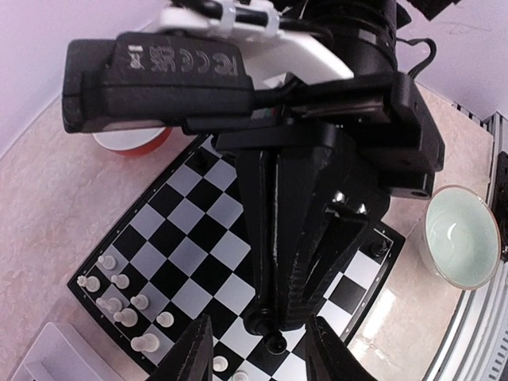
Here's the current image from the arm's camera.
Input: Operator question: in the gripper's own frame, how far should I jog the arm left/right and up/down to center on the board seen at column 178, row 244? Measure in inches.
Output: Move the gripper 3.2 inches left and 3.5 inches down.
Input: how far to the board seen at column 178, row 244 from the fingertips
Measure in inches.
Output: About 8.2 inches from the board seen at column 178, row 244.
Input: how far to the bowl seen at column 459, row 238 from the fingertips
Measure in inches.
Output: About 12.2 inches from the bowl seen at column 459, row 238.
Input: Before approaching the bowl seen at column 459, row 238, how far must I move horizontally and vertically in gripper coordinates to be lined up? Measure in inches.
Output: To center the bowl seen at column 459, row 238 on the tool axis, the gripper moves 9.8 inches right and 3.4 inches down.
